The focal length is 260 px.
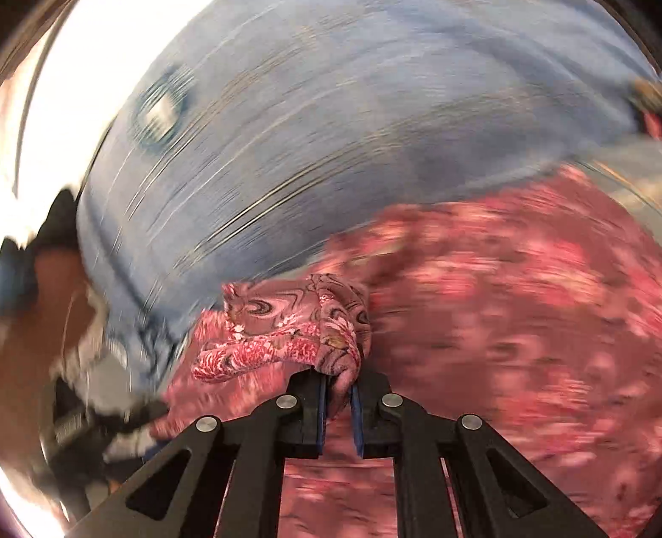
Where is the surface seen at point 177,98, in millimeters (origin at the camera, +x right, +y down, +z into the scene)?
(-182, -204, 219)

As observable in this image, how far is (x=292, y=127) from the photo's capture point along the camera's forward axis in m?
0.231

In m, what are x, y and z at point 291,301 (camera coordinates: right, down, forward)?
(-0.019, 0.015, 0.121)

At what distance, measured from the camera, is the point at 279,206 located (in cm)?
28.6

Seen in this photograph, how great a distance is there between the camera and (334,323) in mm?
103

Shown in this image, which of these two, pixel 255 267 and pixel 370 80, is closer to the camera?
pixel 370 80

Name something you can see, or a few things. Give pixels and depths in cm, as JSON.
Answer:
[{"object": "garment", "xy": [520, 289], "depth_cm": 12.7}]

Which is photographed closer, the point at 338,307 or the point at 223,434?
the point at 223,434

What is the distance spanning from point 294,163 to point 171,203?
0.631 feet

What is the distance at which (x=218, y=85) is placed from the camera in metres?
0.211

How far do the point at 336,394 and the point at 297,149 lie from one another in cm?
23.4

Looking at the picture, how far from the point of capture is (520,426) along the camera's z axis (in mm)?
80

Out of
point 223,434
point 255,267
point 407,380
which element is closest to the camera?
point 223,434

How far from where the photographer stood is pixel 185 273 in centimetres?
35.9

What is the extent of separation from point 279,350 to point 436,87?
253mm

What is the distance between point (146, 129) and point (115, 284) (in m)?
0.358

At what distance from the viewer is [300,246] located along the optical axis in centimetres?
31.6

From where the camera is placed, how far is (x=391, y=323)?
165mm
